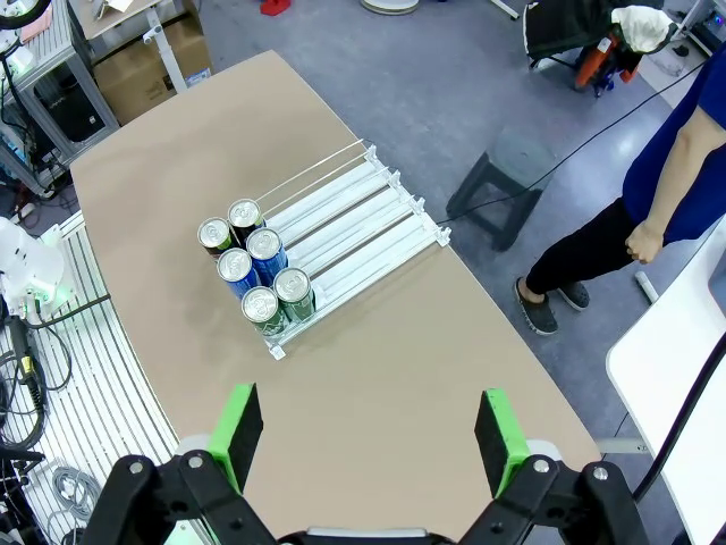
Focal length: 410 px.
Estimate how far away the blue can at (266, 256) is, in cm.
59.6
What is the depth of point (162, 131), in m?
0.825
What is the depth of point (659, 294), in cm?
169.8
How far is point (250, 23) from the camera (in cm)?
211.3
